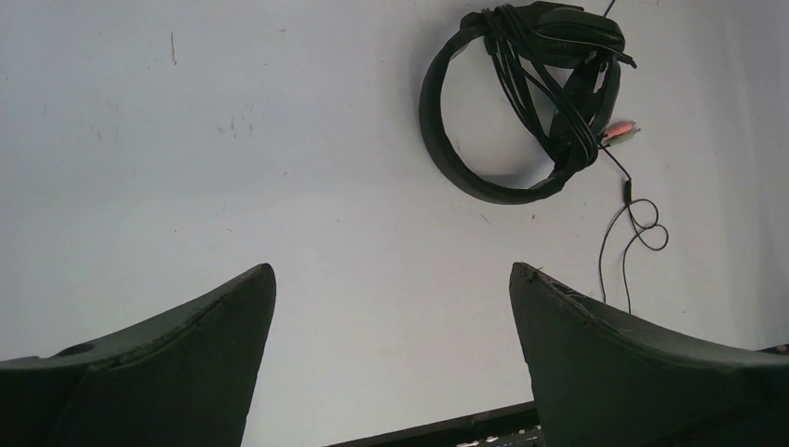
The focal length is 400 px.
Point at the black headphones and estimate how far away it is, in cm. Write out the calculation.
Position in the image: (546, 33)
Opposite edges: (432, 61), (602, 133)
Size in the image = sqrt((602 - 432)**2 + (133 - 61)**2) = 185 px
Actual size ~ 15.4 cm
Depth = focal length * actual size / size in the image = 400 * 15.4 / 185 = 33.3 cm
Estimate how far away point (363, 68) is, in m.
0.342
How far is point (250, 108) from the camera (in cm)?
31.5
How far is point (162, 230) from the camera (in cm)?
29.1
